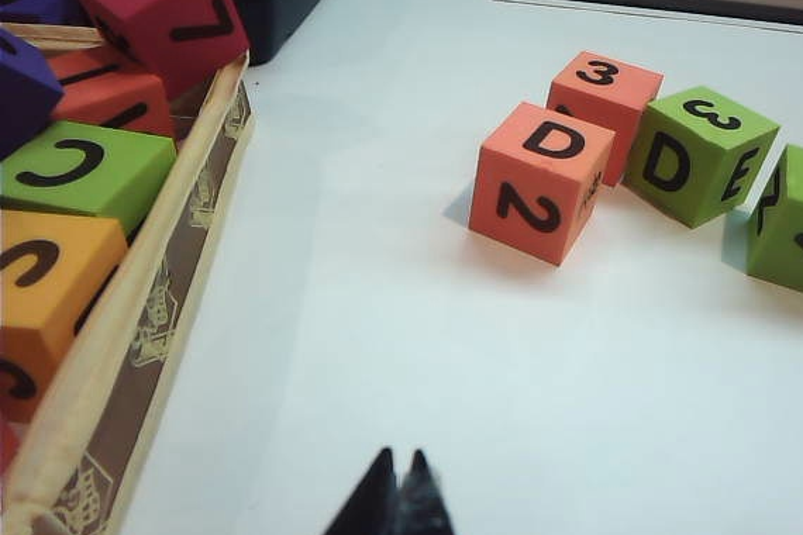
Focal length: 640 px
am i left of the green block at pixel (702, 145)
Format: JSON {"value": true}
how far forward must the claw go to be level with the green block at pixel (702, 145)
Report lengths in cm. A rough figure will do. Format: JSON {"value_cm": 23}
